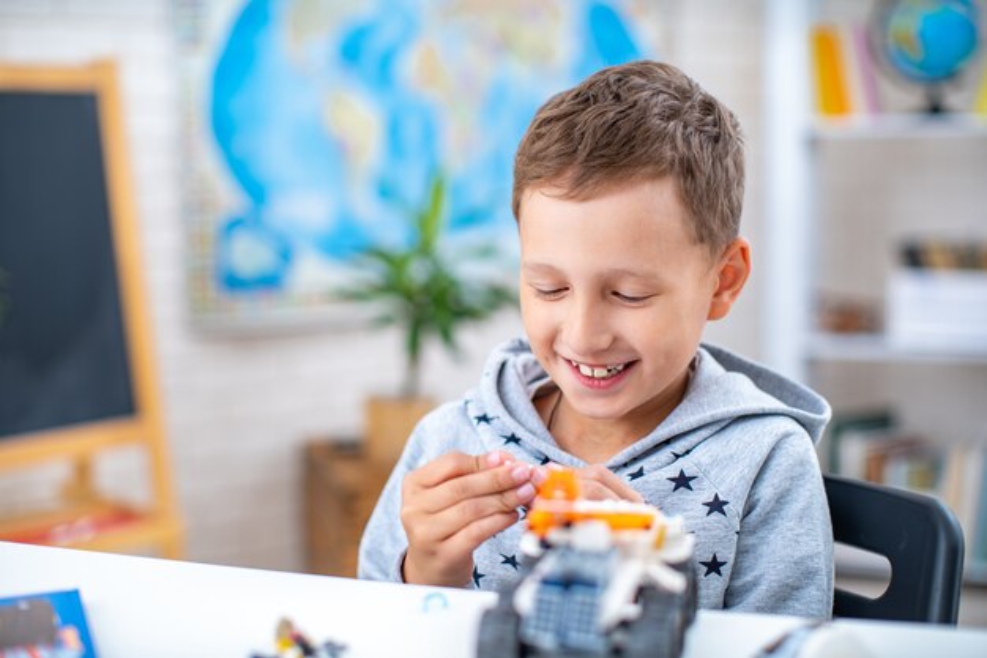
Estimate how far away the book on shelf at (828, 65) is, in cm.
341.6
